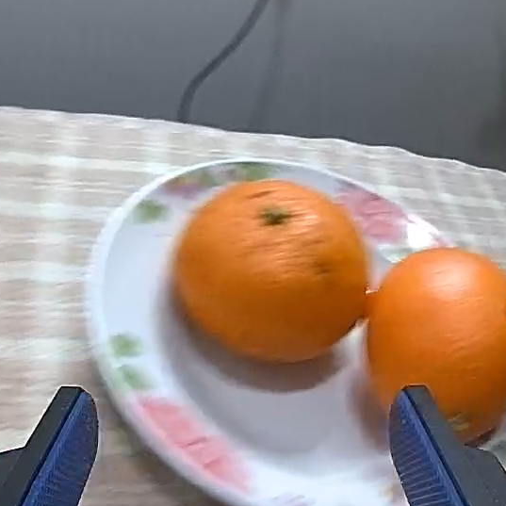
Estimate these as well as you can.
1. Can the hand, opened 140 millimeters, get around the large orange at pixel (269, 264)?
yes
2. What depth does the camera see the large orange at pixel (269, 264) at? Answer in a sentence.
It's about 188 millimeters away.
3. What's the distance between the white flower-printed plate at pixel (285, 443) and the large orange at pixel (269, 264)? Tell me briefly.
Straight line: 66 millimeters.
